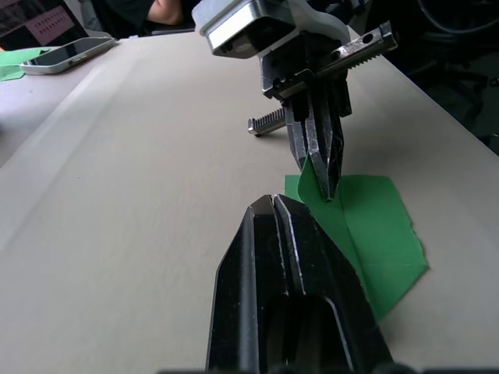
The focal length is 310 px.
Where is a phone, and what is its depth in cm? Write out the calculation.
Position in the image: (54, 61)
Opposite edges: (24, 72), (115, 39)
Span in pixels = √((115 − 24)² + (72 − 39)²) = 97 px
Actual span ≈ 16.2 cm
Depth = focal length × actual span / span in pixels = 310 × 16.2 / 97 = 51.8 cm
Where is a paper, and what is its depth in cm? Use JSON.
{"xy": [366, 220], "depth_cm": 18.2}
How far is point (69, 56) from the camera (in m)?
0.507
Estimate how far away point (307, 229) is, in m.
0.073
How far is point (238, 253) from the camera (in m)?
0.067
